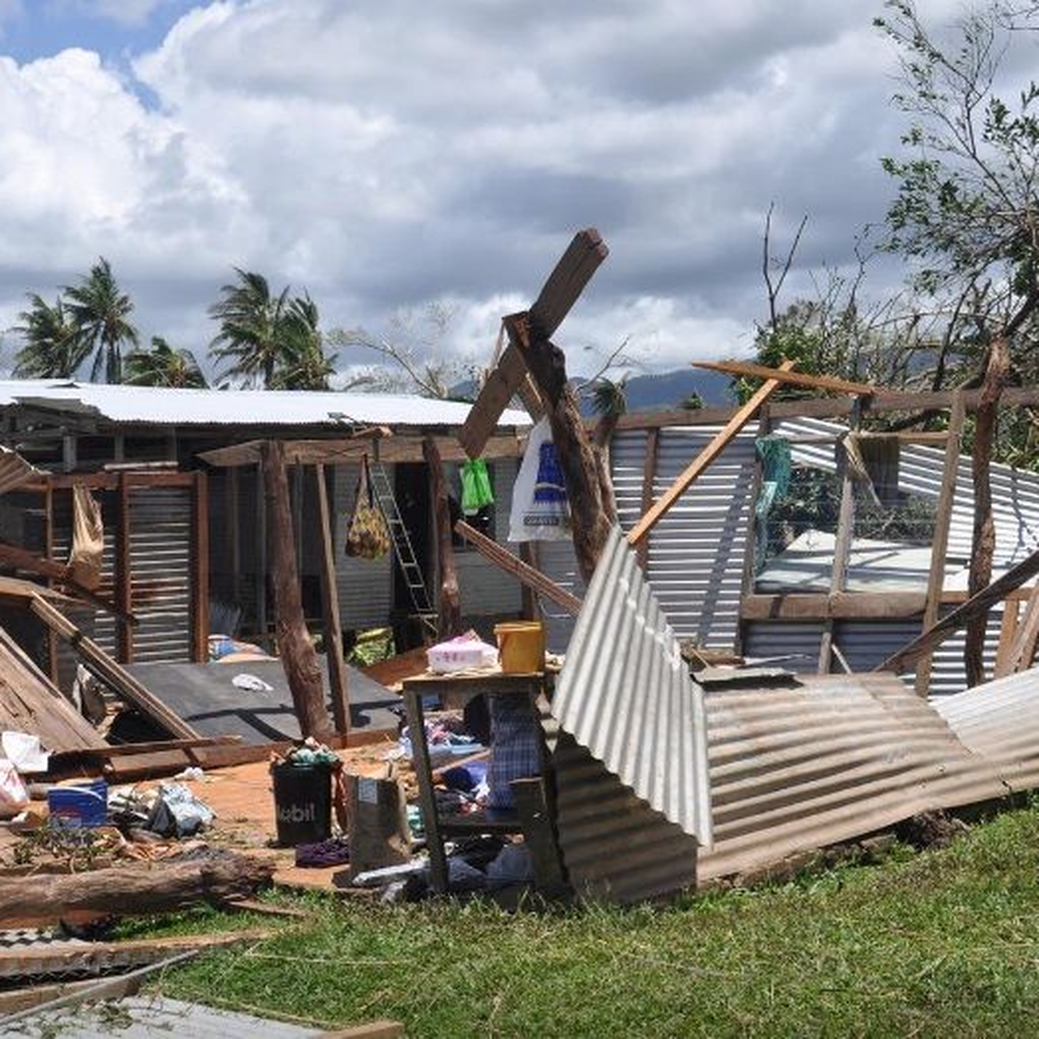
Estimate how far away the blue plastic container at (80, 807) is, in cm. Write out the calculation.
Edges: (45, 801), (108, 801)
True size ≈ 35.4 cm
Size in pixels = 108 - 45 = 63 px
Focal length ≈ 1820 px
Distance = focal length · true size / size in pixels = 1820 · 35.4 / 63 = 1022.7 cm
